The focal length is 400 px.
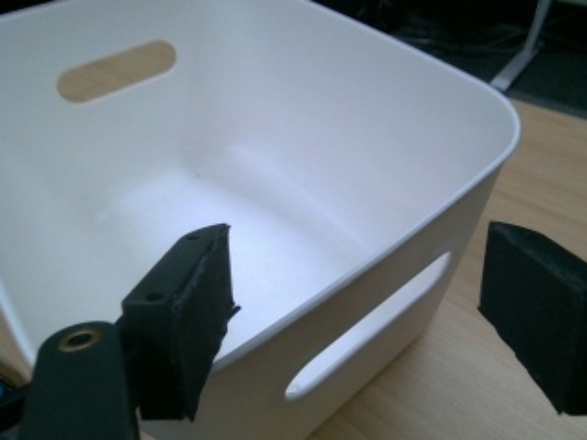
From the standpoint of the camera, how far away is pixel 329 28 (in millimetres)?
240

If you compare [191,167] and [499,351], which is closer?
[499,351]

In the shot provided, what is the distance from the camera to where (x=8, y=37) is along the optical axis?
252 millimetres

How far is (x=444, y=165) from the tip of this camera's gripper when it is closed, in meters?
0.130

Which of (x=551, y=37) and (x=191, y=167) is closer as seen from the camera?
(x=191, y=167)

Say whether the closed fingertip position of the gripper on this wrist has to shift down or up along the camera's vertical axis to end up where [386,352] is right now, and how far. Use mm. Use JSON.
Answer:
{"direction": "down", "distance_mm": 65}

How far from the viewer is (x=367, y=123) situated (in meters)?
0.249

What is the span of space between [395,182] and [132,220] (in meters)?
0.203

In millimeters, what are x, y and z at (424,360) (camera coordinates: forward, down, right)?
(236, 85, 80)

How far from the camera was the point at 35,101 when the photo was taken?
10.77 inches

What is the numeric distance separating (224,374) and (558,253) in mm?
73

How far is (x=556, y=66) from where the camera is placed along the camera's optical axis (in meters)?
1.622

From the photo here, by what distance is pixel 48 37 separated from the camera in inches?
10.36

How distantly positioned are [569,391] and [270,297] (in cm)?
21.2

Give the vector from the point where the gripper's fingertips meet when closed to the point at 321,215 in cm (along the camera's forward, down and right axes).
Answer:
(19.4, -1.0, 0.5)

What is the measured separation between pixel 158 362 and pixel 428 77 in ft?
0.619

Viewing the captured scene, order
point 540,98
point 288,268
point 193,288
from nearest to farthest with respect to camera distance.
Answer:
point 193,288 < point 288,268 < point 540,98

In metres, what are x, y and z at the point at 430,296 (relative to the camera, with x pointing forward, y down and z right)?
(0.201, 0.039, 0.071)

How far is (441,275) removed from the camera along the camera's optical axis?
19.4 cm

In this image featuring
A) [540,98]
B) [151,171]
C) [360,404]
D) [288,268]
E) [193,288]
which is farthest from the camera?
[540,98]

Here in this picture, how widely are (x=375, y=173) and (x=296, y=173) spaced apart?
0.081m

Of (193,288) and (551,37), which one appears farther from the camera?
(551,37)

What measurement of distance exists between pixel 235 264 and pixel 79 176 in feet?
0.448

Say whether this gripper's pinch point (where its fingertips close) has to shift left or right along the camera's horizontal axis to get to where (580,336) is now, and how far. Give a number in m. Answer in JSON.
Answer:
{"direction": "right", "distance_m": 0.032}

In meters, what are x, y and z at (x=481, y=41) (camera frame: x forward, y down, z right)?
(1.771, -0.825, 0.867)

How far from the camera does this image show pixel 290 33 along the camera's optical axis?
0.269 meters

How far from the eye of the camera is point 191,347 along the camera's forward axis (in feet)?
0.234
